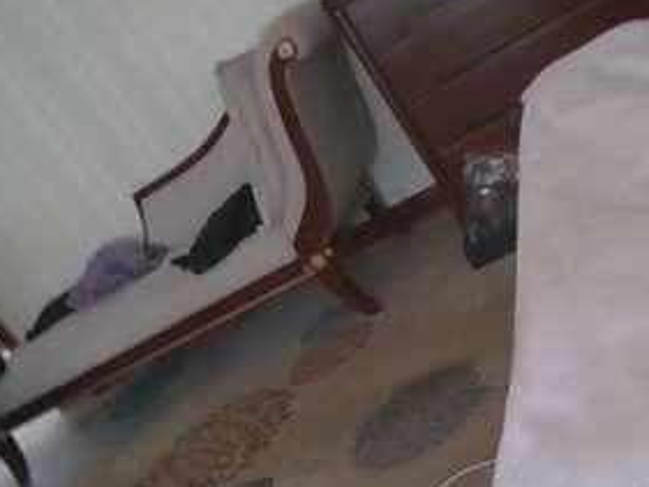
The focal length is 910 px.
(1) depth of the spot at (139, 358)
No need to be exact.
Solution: roughly 319 cm
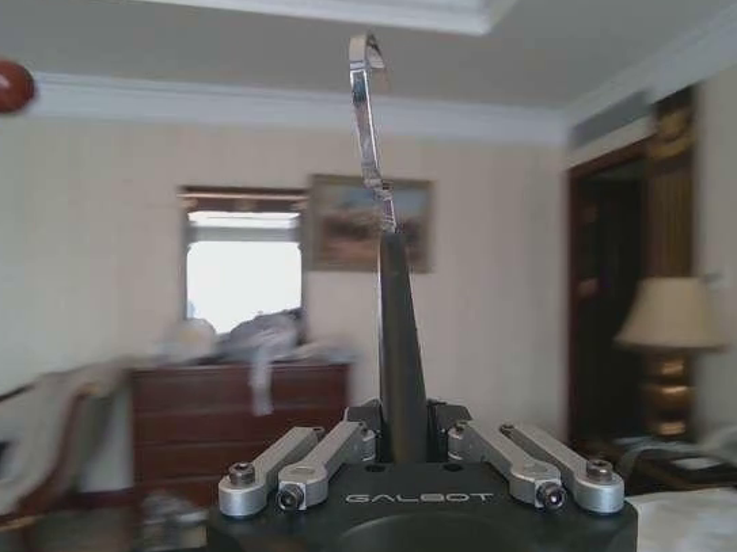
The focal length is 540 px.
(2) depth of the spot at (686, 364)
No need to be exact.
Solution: roughly 241 cm
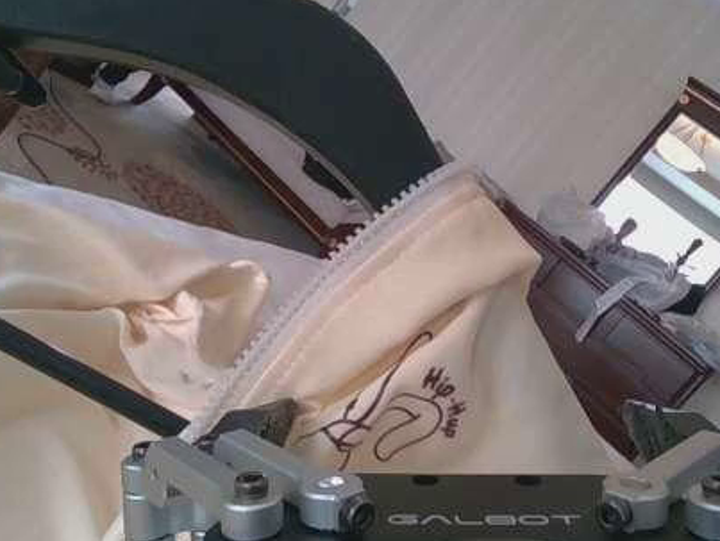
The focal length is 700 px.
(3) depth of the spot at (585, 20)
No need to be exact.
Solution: roughly 356 cm
